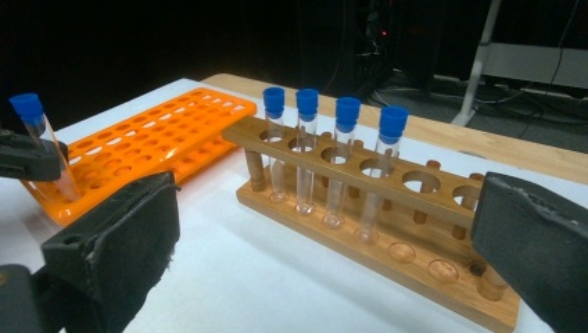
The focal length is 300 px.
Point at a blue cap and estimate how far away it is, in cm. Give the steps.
Pixel: (307, 95)
Edges: (307, 89), (307, 121)
Apparent span = 121 - 89 = 32 px
Actual span ≈ 2.2 cm
Distance from the camera = focal length · actual span / apparent span = 300 · 2.2 / 32 = 20.6 cm
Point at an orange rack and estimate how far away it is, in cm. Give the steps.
Pixel: (165, 140)
Edges: (37, 201), (255, 106)
Apparent span = √((255 - 37)² + (201 - 106)²) = 238 px
Actual span ≈ 24.2 cm
Distance from the camera = focal length · actual span / apparent span = 300 · 24.2 / 238 = 30.5 cm
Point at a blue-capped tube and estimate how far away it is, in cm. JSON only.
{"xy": [394, 114], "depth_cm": 17.8}
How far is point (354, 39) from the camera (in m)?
1.524
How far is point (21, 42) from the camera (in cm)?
88.3
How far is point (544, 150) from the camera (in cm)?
37.0
